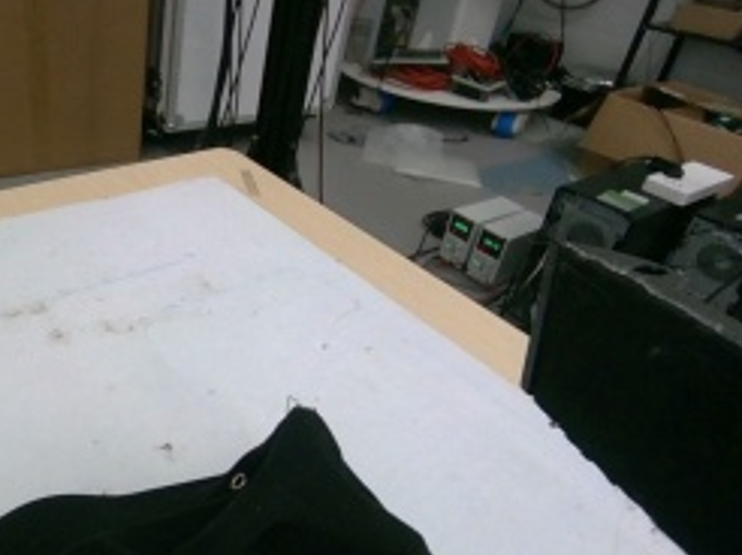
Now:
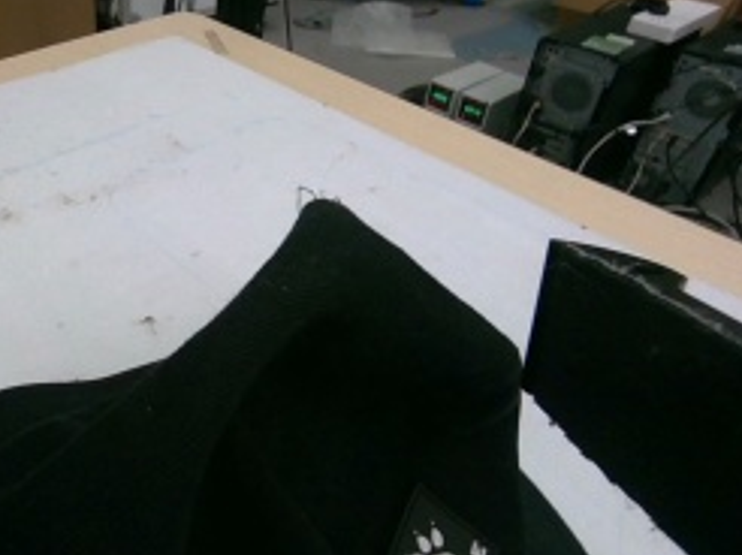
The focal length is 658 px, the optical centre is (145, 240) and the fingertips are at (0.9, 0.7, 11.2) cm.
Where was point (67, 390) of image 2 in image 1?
[96, 505]
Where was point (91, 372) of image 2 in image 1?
[117, 488]
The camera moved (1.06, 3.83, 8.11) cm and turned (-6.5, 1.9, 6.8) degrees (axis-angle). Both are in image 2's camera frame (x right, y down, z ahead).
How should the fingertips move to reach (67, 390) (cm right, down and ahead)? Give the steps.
Same point in image 1: (96, 505)
Lens distortion: small
Without the rotation = (96, 505) rotated by (6.5, -1.9, -6.8) degrees = (103, 427)
Disparity in y = 427 − 390 = 37 px
Pixels from centre = 427 − 240 = 187 px
Depth = (focal length × move down − pixels from centre × move ahead) ÷ disparity = (658 × 3.83 − 187 × 8.11) ÷ 37 = (2520.14 − 1516.57) ÷ 37 = 1003.57 ÷ 37 = 27.1 cm
Right of the camera = (x − centre x) × depth ÷ focal length = (67 − 145) × 27.1 ÷ 658 = -3.2 cm
Down from the camera = (y − centre y) × depth ÷ focal length = (390 − 240) × 27.1 ÷ 658 = 6.2 cm
Offset = (right, down, depth) − fingertips = (-3.2, 6.2, 27.1) − (0.9, 0.7, 11.2) = (-4.1, 5.5, 15.9) cm
Between the fingers? no
